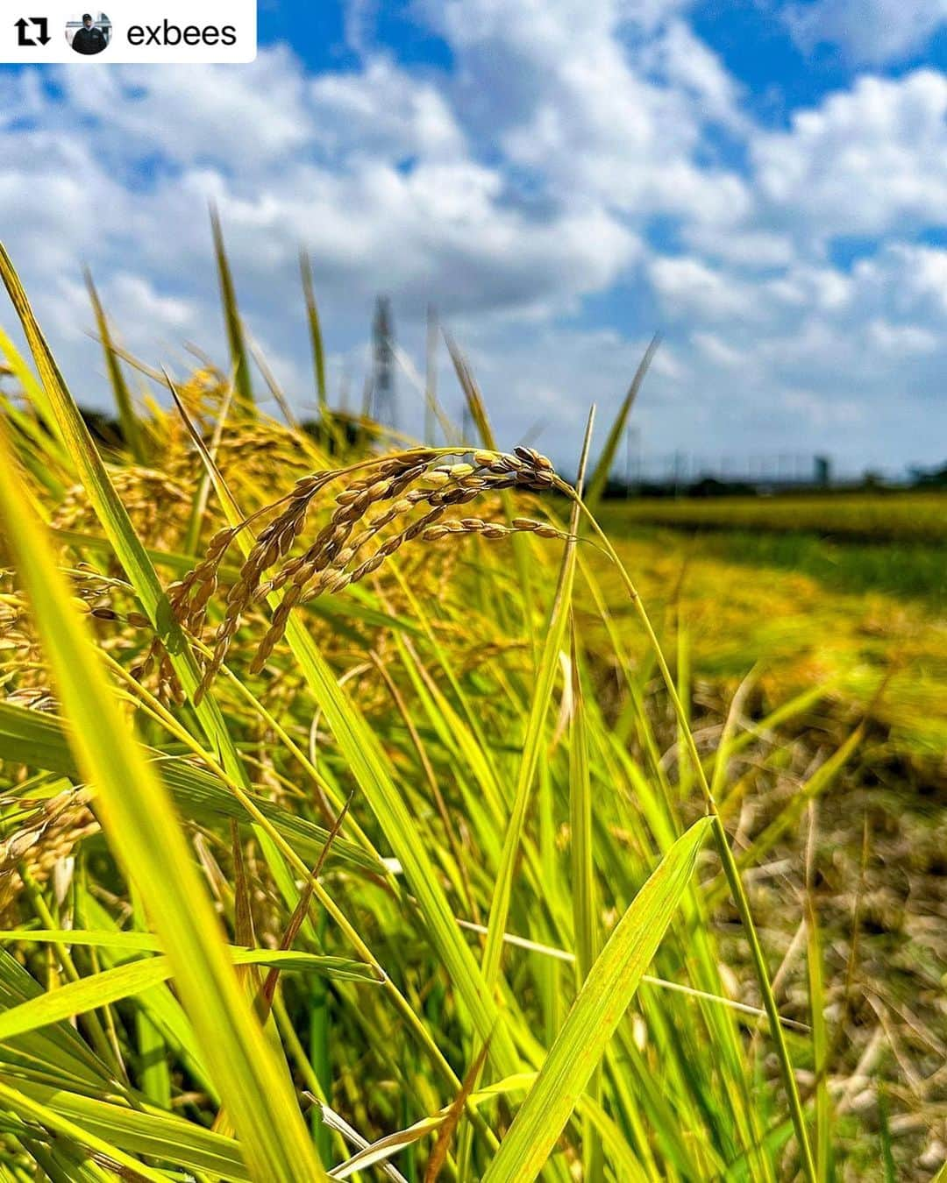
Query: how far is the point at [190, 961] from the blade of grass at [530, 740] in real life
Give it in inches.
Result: 6.5 inches.
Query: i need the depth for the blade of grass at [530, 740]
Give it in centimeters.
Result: 35.3 centimeters.
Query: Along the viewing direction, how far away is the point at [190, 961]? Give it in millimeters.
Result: 203 millimeters.
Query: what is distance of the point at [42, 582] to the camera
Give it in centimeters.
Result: 19.2 centimeters.
